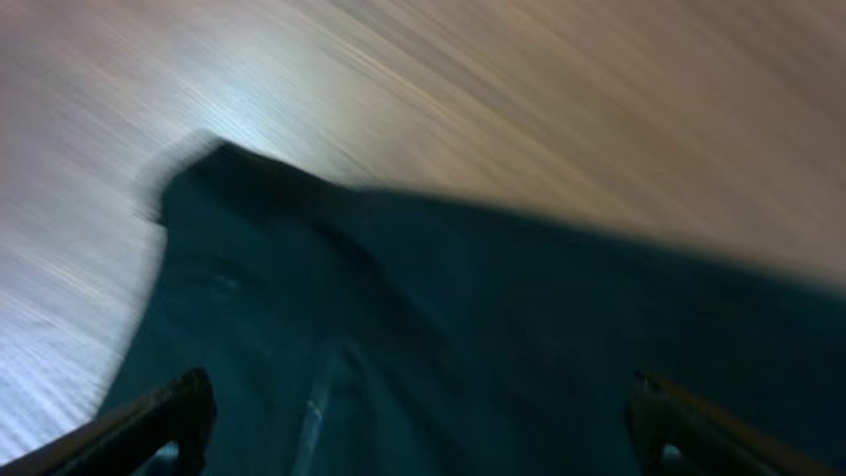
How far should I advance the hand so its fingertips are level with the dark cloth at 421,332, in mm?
124

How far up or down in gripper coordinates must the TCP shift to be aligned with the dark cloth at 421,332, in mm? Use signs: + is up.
-82

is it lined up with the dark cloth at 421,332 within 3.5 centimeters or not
No

